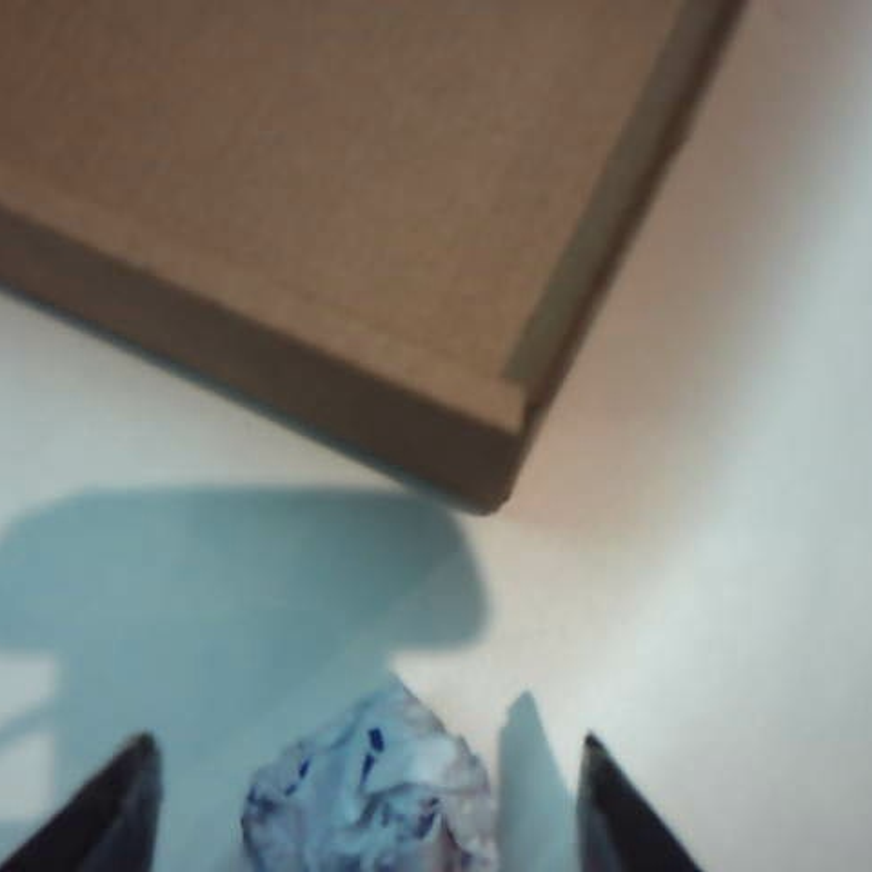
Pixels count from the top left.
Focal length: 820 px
Operator: With a tolerance of 0.051 meters, is the gripper pointed at the paper box at (396, 307)? (yes/no)
Robot: yes
Operator: Give me the fingertip distance to the ball at (373, 802). In m, please.
Robot: ~0.023 meters
